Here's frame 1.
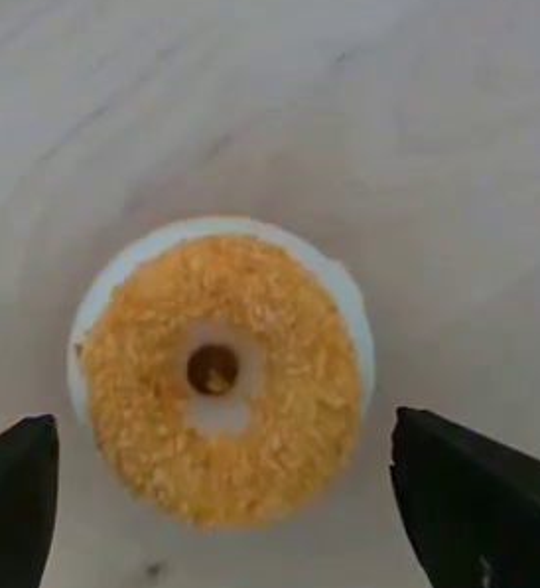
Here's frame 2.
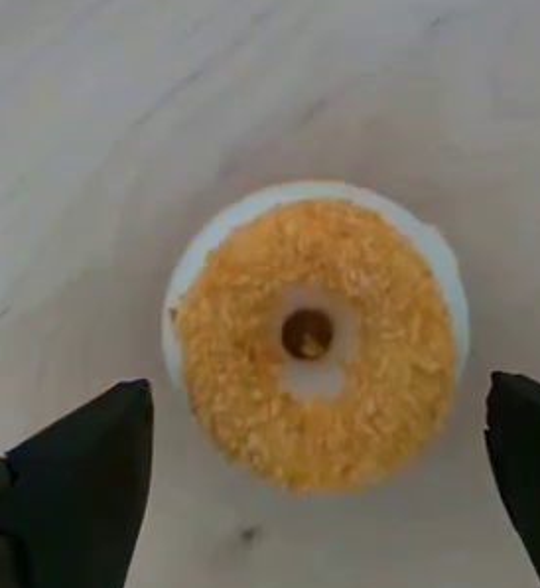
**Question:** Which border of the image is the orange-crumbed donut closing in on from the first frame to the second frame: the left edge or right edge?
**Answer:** right edge

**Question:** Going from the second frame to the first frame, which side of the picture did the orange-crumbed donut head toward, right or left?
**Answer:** left

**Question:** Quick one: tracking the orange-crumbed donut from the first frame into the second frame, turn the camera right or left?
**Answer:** right

